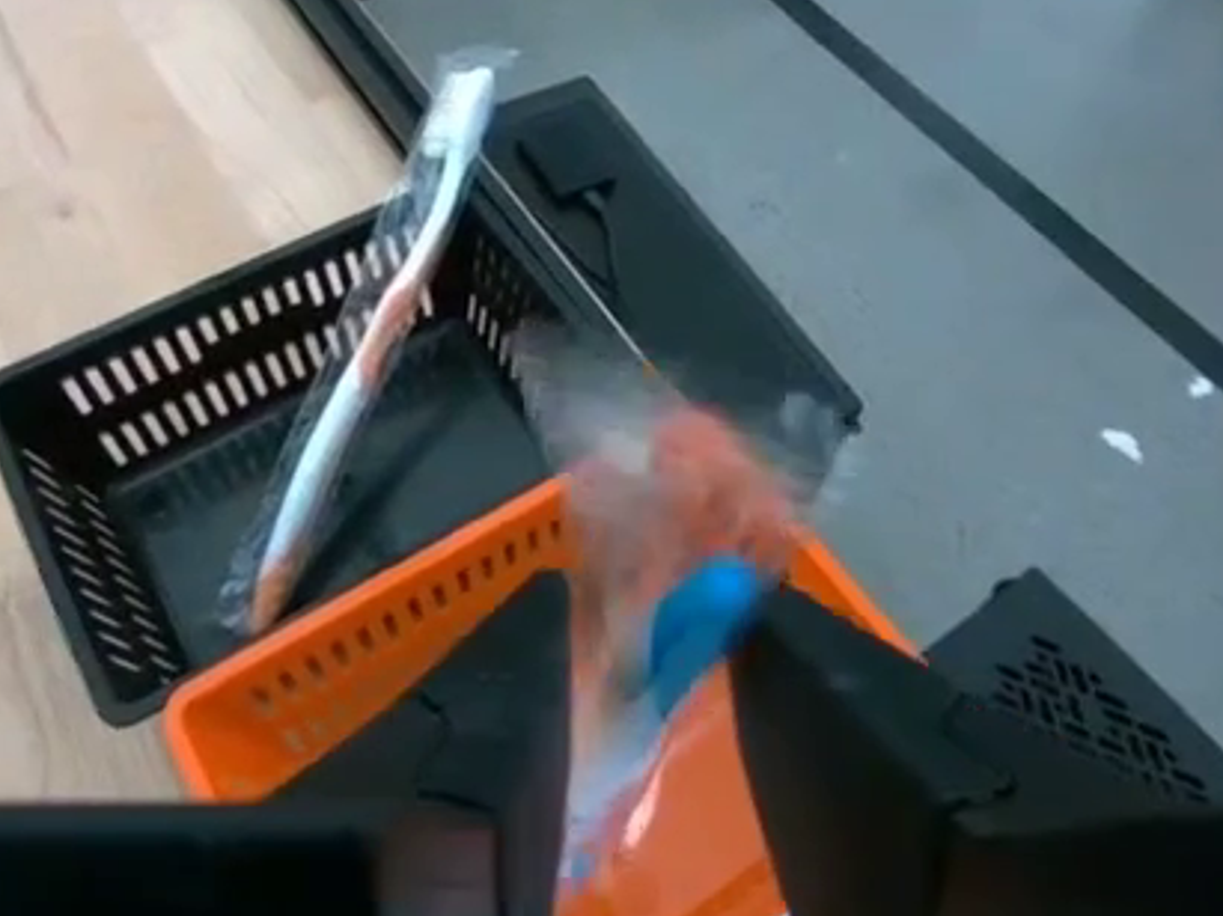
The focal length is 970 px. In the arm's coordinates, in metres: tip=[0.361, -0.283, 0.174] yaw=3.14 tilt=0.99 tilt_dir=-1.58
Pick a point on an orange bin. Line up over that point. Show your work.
Orange bin: at (676, 899)
Going straight down, the gripper lands at: (588, 901)
Error right in the picture ≈ 0.022 m
Error up in the picture ≈ 0.000 m
Picture right, in the arm's axes = (cos(yaw), sin(yaw)) = (cos(3.14), sin(3.14)) = (-1.000, 0.002)
Picture up, in the arm's axes = (-sin(yaw), cos(yaw)) = (-0.002, -1.000)
Move = error right × picture right + error up × picture up = 0.022 × (-1.000, 0.002) + 0.000 × (-0.002, -1.000) = (-0.022, 0.000) m
Target = tip + move = (0.361, -0.283) + (-0.022, 0.000) = (0.339, -0.283) m
Length of the move = √((-0.022)² + 0.000²) = 0.022 m
Lined up before moving (within 0.02 m)? 0.022 ≥ 0.02, so no
